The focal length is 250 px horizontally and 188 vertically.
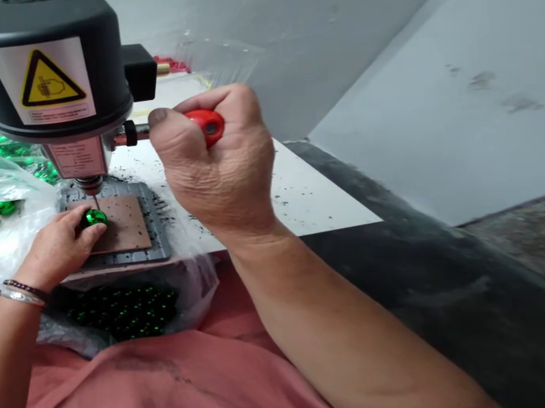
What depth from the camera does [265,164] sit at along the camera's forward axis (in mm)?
153

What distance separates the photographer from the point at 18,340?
0.15 m

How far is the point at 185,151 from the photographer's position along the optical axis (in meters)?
0.12

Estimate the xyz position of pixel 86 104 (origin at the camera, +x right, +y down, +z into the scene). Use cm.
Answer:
(-7.5, -6.3, 9.2)

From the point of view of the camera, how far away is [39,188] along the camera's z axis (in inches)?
9.16

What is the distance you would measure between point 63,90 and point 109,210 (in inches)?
11.16

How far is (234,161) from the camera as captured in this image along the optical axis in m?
0.14

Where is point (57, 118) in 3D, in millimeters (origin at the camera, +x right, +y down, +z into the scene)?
(-89, -54, 86)

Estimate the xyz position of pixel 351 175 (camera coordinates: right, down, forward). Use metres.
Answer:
(0.341, -0.193, 1.656)

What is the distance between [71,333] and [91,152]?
41.7cm

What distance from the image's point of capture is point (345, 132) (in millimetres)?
1619

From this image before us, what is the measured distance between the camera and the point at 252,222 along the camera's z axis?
0.17 metres

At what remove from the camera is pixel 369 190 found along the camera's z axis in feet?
5.29

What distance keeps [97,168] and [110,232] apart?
17.4 cm

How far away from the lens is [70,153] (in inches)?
5.36
